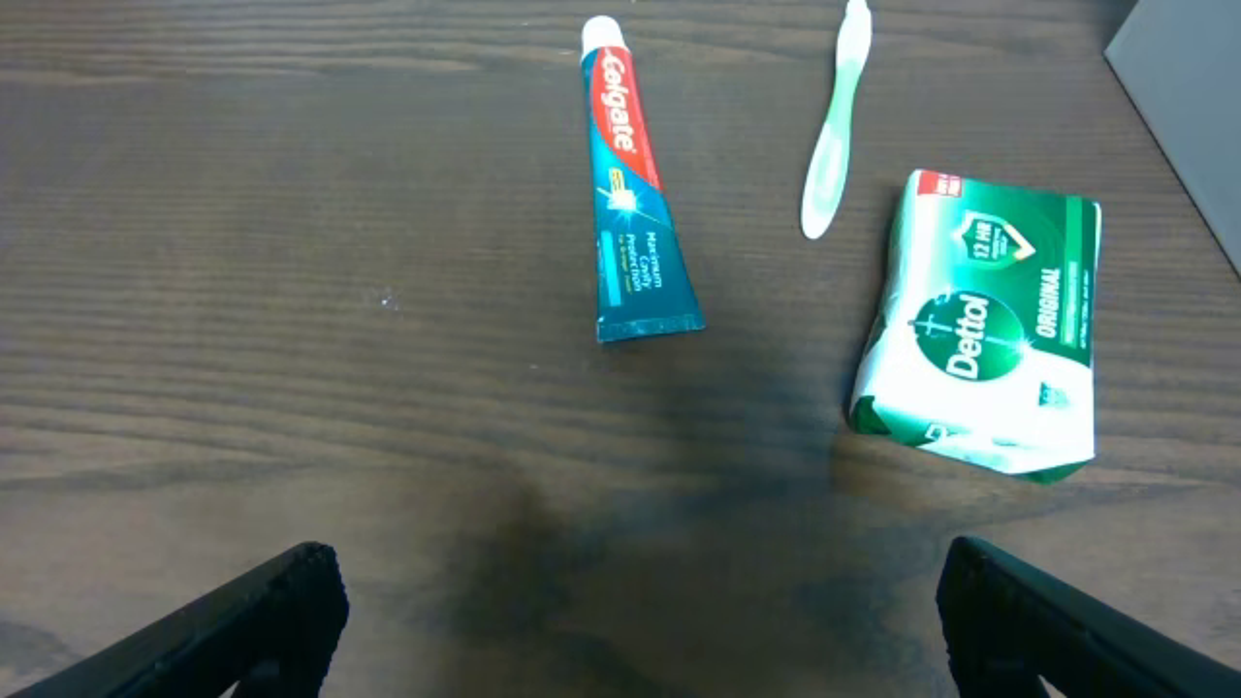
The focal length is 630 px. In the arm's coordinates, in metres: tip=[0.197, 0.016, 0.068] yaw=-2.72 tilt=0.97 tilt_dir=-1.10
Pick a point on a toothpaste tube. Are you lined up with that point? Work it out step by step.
Toothpaste tube: at (648, 303)
Where the gripper would land if lowered vertically: (641, 628)
Error right in the picture ~ 0.003 m
Error up in the picture ~ 0.095 m
Picture right, in the arm's axes = (cos(yaw), sin(yaw)) = (cos(-2.72), sin(-2.72)) = (-0.912, -0.409)
Picture up, in the arm's axes = (-sin(yaw), cos(yaw)) = (0.409, -0.912)
Move = error right * picture right + error up * picture up = 0.003 * (-0.912, -0.409) + 0.095 * (0.409, -0.912) = (0.036, -0.088) m
Goal = tip + move = (0.197, 0.016) + (0.036, -0.088) = (0.233, -0.072) m
Length of the move = sqrt(0.036**2 + (-0.088)**2) = 0.095 m
Lined up (within 0.02 m)? 0.095 >= 0.02, so no
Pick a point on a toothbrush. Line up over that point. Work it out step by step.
Toothbrush: at (828, 163)
Where the gripper would land if lowered vertically: (641, 628)
Error right in the picture ~ 0.069 m
Error up in the picture ~ 0.154 m
Picture right, in the arm's axes = (cos(yaw), sin(yaw)) = (cos(-2.72), sin(-2.72)) = (-0.912, -0.409)
Picture up, in the arm's axes = (-sin(yaw), cos(yaw)) = (0.409, -0.912)
Move = error right * picture right + error up * picture up = 0.069 * (-0.912, -0.409) + 0.154 * (0.409, -0.912) = (0.000, -0.169) m
Goal = tip + move = (0.197, 0.016) + (0.000, -0.169) = (0.197, -0.153) m
Length of the move = sqrt(0.000**2 + (-0.169)**2) = 0.169 m
Lined up before moving (within 0.02 m)? 0.169 >= 0.02, so no
